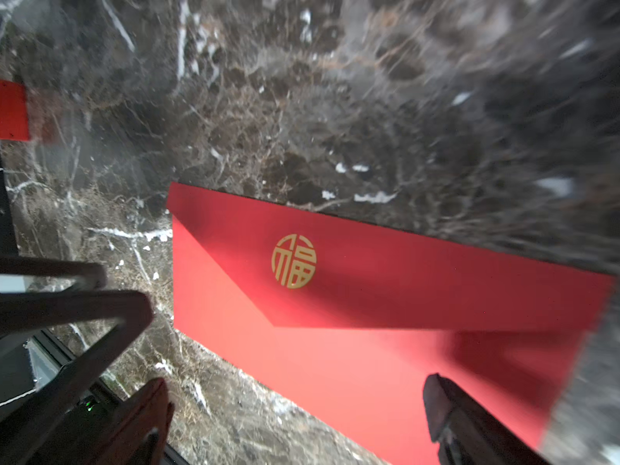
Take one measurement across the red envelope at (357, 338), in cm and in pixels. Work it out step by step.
Actual size ≈ 22.1 cm
Edge pixels: (174, 299), (564, 384)
Apparent size = sqrt((564 - 174)^2 + (384 - 299)^2) = 399 px
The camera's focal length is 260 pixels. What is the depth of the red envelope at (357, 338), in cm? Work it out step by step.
Distance = focal length * actual size / apparent size = 260 * 22.1 / 399 = 14.4 cm
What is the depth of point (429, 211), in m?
0.105
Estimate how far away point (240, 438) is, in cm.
19.5
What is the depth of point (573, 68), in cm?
7.9
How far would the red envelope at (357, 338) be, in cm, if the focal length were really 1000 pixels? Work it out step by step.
Distance = focal length * actual size / apparent size = 1000 * 22.1 / 399 = 55.4 cm
